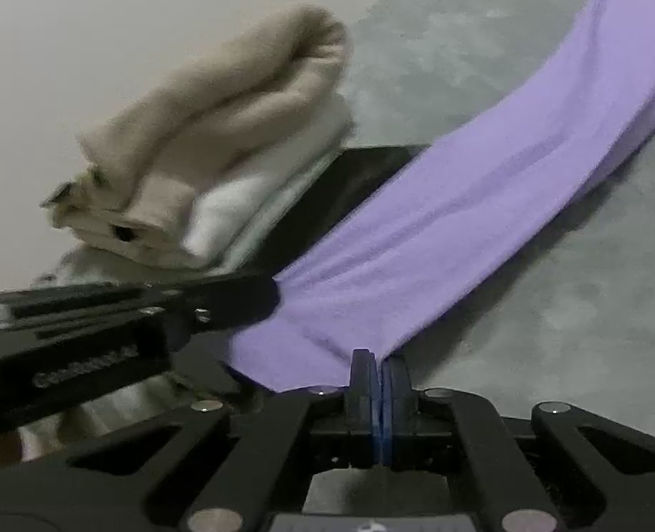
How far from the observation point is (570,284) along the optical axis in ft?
0.547

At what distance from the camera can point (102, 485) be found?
65 mm

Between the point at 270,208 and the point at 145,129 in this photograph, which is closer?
the point at 145,129

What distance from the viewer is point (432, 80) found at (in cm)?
37.0

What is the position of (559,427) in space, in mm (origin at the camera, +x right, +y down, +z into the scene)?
(40, 29, 84)

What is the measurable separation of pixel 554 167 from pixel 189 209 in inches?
7.54

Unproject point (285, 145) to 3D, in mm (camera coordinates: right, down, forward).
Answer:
(-27, -75, 331)

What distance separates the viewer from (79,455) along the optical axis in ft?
0.242

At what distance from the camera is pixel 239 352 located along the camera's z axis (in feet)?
0.690

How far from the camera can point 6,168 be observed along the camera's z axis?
0.879 meters

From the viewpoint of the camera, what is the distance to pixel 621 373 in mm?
132

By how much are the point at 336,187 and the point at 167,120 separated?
0.100m

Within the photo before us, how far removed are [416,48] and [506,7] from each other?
0.096 meters

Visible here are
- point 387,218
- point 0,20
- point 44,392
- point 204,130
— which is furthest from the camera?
point 0,20

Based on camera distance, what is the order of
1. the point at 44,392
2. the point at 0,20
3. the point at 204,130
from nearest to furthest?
1. the point at 44,392
2. the point at 204,130
3. the point at 0,20

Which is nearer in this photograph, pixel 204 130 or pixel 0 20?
pixel 204 130

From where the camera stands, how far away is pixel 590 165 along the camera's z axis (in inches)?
7.69

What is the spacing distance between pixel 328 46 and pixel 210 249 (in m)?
0.151

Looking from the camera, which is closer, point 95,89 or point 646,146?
point 646,146

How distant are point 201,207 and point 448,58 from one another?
23.1 centimetres

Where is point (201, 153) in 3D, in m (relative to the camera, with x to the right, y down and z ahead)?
(-0.072, -0.063, 0.294)

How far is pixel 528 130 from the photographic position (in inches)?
9.60

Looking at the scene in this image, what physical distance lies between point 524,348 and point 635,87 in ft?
0.508
